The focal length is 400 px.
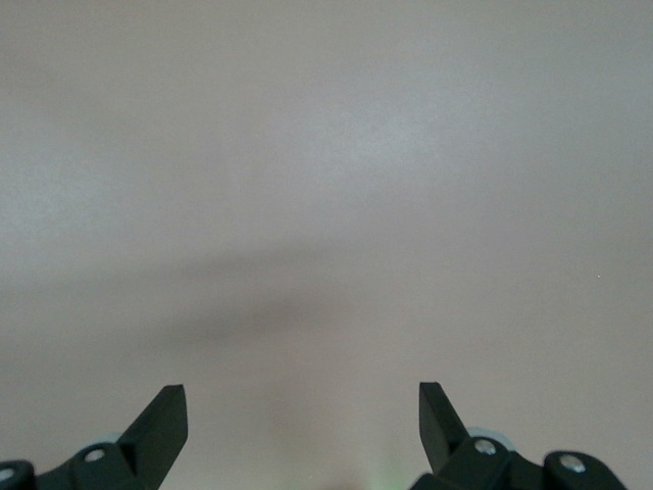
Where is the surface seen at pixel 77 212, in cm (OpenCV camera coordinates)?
(-40.2, -5.4, 62.4)

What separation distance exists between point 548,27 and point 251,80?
0.449 m

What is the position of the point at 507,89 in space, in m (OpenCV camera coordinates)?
(0.271, -0.239, 0.595)

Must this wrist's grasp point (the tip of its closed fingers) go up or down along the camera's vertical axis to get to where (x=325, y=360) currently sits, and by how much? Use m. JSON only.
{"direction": "down", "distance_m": 0.132}

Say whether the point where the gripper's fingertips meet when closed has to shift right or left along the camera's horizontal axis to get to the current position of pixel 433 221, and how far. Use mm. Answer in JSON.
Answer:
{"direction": "right", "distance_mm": 176}

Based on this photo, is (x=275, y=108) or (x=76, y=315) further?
(x=76, y=315)

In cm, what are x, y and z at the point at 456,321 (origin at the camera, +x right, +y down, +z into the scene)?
(21.1, 12.3, 65.1)

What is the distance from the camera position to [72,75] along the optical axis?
592mm

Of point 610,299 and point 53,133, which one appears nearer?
point 53,133

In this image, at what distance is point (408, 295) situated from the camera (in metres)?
0.644

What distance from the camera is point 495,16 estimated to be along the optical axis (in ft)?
1.898

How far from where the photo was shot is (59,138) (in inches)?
23.88

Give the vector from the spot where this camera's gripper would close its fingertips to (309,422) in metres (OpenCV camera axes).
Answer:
(-0.023, 0.243, 0.516)

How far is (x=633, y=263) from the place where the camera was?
2.082ft

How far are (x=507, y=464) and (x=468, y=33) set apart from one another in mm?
632

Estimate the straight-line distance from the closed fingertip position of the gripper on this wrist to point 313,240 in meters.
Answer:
0.472

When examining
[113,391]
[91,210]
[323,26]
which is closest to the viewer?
[323,26]

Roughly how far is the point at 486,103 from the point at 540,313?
1.151 feet

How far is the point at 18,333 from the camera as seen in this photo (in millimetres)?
654

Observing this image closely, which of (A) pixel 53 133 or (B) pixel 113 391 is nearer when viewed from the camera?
(A) pixel 53 133

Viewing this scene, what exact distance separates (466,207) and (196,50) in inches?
18.81

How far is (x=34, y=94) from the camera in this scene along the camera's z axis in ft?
1.958

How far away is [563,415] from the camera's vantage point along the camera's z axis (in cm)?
67.8

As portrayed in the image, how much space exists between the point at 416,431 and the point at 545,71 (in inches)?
24.29

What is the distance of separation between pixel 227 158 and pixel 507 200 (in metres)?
0.444

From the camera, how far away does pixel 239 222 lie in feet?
2.056

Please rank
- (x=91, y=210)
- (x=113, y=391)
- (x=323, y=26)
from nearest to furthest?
(x=323, y=26), (x=91, y=210), (x=113, y=391)
